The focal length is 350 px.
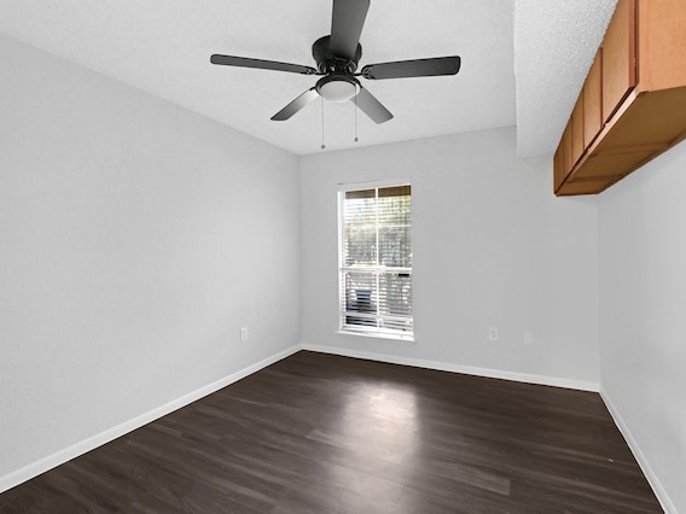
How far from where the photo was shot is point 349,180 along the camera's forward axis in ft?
14.0

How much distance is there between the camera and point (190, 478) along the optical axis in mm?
2118

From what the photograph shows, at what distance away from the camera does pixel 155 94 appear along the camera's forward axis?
9.34 ft

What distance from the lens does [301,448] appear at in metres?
2.38

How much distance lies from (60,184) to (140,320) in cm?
110

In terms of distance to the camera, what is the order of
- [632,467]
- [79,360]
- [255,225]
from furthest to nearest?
[255,225] → [79,360] → [632,467]

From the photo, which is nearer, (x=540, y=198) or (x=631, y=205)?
(x=631, y=205)

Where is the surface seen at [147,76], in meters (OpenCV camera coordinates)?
(-1.39, -1.30, 2.55)

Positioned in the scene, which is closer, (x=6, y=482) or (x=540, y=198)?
(x=6, y=482)

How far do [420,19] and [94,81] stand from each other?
7.33 ft

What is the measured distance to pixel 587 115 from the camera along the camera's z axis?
1.72 m

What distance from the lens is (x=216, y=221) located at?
3.44 m

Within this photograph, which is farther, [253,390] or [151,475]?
[253,390]

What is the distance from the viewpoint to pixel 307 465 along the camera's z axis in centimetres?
219

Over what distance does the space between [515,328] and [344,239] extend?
2225 millimetres

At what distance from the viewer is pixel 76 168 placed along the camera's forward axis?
94.3 inches

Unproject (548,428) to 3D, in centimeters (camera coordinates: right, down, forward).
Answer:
(154, 128, 251)

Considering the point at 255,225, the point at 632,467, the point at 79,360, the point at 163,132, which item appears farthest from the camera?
the point at 255,225

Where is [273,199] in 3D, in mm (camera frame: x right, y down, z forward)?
(-818, -683, 4161)

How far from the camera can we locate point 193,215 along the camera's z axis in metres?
3.21

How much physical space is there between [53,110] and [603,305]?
4.38 meters

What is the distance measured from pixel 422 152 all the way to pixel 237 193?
205cm

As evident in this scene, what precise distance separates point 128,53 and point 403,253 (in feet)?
9.93
